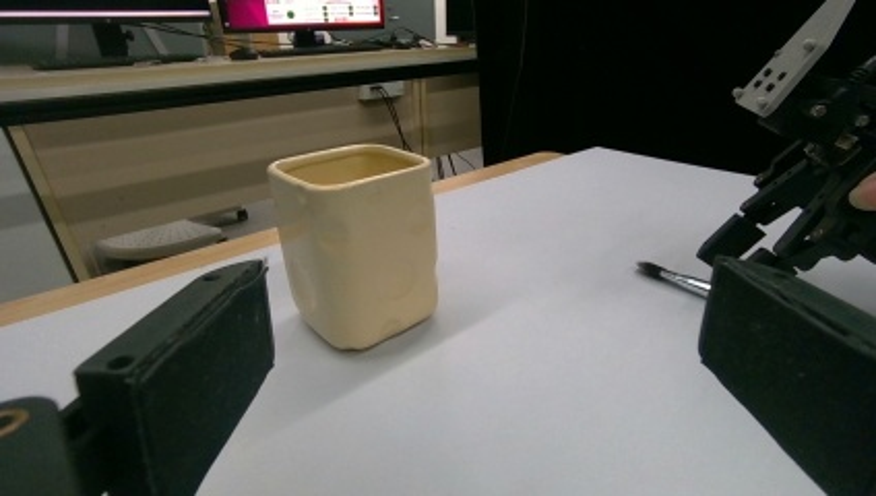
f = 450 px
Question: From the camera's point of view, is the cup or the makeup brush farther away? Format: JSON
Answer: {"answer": "makeup brush"}

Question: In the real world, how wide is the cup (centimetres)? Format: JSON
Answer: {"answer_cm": 9}

